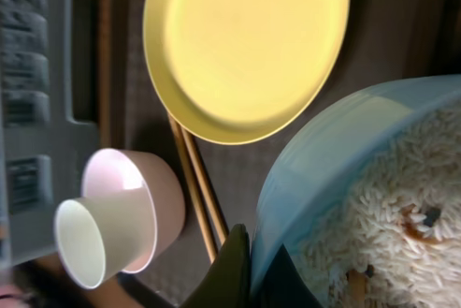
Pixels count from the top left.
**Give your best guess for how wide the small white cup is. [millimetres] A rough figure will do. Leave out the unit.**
125

